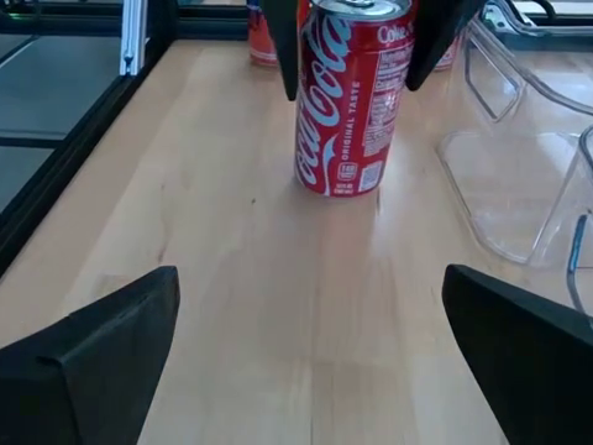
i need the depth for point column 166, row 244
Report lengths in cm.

25.2 centimeters.

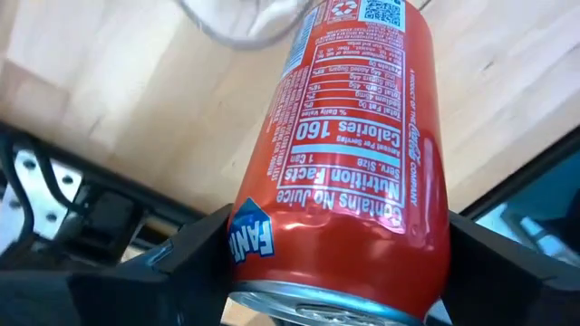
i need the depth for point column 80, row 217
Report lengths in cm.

26.0 centimeters.

